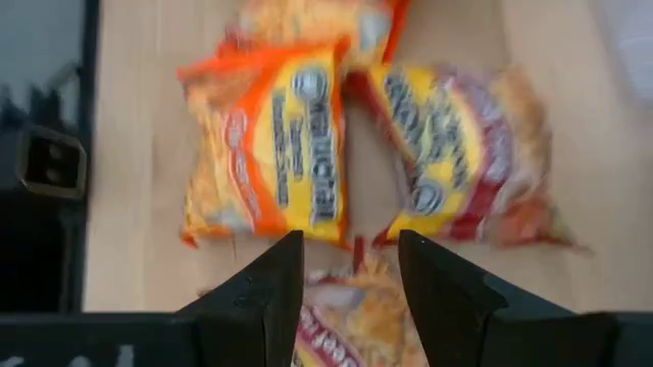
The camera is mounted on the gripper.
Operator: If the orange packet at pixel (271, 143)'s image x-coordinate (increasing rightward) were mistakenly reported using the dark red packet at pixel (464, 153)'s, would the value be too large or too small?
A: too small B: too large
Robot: B
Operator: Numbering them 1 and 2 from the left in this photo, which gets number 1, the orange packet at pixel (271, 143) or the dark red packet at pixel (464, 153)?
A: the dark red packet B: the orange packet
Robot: B
